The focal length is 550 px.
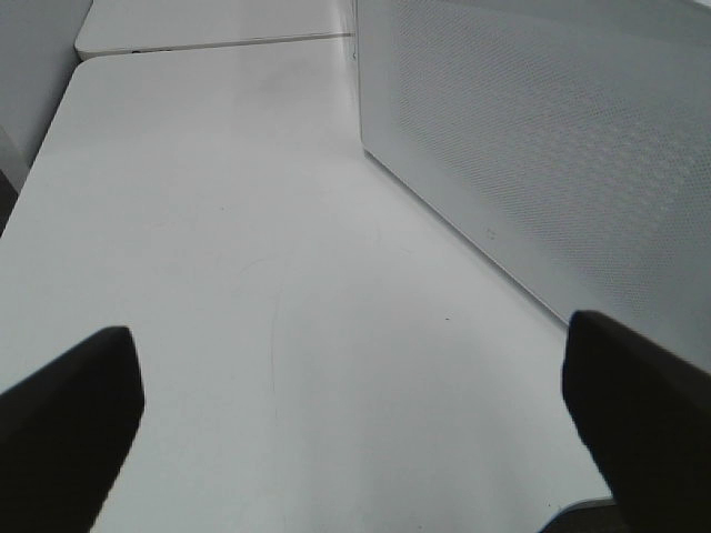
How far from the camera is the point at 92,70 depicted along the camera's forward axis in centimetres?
69.6

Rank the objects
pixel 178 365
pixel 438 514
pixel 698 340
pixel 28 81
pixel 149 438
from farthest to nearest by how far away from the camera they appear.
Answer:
1. pixel 28 81
2. pixel 178 365
3. pixel 149 438
4. pixel 438 514
5. pixel 698 340

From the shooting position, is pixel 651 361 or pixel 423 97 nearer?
pixel 651 361

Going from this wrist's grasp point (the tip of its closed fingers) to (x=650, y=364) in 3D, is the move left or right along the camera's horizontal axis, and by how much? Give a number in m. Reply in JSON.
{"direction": "right", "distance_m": 0.051}

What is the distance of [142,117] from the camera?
2.058ft

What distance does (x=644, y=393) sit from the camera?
95 mm

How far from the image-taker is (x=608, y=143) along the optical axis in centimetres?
30.4

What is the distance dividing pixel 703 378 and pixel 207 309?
40.1 centimetres

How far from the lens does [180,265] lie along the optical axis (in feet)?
1.579

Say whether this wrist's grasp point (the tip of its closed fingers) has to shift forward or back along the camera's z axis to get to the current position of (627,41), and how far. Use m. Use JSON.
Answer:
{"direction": "forward", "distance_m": 0.147}

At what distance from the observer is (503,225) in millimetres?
424

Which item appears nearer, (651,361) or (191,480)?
(651,361)

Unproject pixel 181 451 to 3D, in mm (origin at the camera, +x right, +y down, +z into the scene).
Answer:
(-116, 142, 375)

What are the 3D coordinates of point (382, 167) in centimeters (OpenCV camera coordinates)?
(2.9, -7.5, 55.0)

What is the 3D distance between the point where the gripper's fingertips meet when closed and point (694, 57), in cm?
22.5

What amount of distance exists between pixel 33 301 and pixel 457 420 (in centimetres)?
35.8

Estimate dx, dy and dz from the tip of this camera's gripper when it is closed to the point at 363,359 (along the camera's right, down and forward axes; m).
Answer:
(0.008, 0.056, 0.291)

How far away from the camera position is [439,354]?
1.348 feet

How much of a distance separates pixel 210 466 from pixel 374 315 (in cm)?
16.0

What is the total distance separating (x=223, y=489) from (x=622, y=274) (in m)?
0.286

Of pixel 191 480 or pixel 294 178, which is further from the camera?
pixel 294 178

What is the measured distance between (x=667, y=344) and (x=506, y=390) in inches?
4.22

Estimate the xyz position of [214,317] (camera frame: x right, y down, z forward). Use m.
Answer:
(-0.112, 0.061, 0.444)

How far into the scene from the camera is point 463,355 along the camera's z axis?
41.0cm

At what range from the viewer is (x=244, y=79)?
665 millimetres

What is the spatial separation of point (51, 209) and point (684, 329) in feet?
1.760

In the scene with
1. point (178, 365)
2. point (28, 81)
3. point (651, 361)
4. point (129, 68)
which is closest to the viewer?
point (651, 361)
